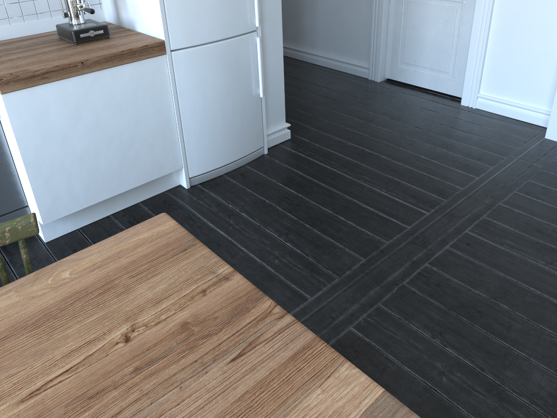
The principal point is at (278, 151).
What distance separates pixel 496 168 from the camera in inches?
113

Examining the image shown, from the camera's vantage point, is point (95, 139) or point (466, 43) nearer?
point (95, 139)

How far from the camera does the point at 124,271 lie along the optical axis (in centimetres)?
112

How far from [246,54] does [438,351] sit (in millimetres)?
1813

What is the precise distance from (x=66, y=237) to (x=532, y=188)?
8.26 ft

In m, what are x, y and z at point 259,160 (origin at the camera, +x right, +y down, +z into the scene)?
(-0.12, 0.06, 3.09)

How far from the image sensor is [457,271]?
211cm

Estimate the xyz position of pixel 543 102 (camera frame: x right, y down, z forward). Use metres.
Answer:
(1.84, -0.34, 3.33)

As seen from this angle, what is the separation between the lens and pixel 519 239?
7.49 feet

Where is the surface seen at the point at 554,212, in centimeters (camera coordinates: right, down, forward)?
(142, 31, 247)

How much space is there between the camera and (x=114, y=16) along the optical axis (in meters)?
2.76

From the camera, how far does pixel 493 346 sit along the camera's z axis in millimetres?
1748

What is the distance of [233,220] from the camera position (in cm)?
251

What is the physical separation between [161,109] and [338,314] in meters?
1.37

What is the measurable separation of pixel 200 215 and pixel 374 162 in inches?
45.0

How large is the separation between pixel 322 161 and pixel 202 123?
81 centimetres

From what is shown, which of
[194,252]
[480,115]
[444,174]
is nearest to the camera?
[194,252]

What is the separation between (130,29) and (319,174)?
4.48 ft

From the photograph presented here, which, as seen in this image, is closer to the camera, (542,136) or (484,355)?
(484,355)

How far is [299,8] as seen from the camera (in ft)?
15.7

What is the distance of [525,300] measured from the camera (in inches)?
76.4

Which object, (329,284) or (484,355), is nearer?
(484,355)

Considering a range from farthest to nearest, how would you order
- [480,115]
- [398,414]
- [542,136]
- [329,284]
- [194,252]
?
[480,115], [542,136], [329,284], [194,252], [398,414]
